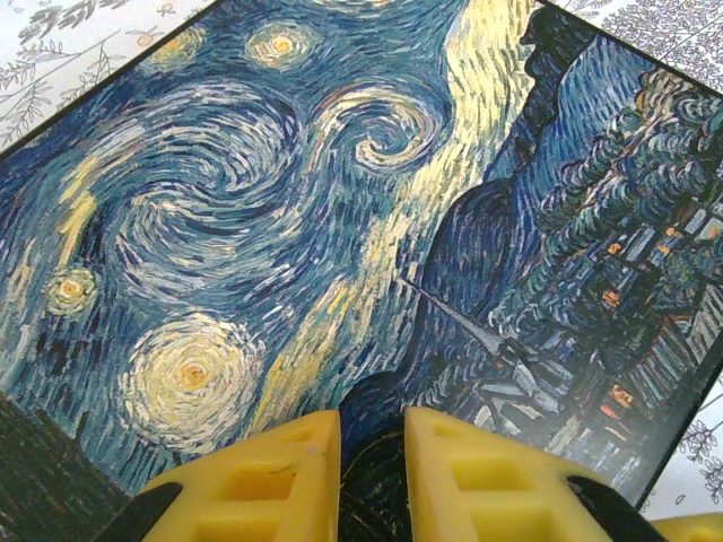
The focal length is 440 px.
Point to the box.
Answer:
[281,225]

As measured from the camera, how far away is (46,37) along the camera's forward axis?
256 millimetres

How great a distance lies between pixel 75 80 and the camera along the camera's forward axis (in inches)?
9.58

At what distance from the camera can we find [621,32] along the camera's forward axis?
249mm

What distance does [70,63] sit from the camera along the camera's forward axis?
0.248 meters

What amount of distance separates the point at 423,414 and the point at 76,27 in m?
0.305

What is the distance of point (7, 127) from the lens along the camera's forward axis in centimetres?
23.2

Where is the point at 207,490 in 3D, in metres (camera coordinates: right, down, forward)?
(-0.023, 0.032, 0.065)

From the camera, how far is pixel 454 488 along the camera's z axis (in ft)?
0.206

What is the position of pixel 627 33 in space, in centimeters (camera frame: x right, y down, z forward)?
(15.0, -13.6, 24.9)

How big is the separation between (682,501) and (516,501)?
152mm

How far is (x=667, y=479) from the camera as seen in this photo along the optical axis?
16.5 cm

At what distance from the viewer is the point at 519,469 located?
7.0 cm

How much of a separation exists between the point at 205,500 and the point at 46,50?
297 mm

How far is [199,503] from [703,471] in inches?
7.46
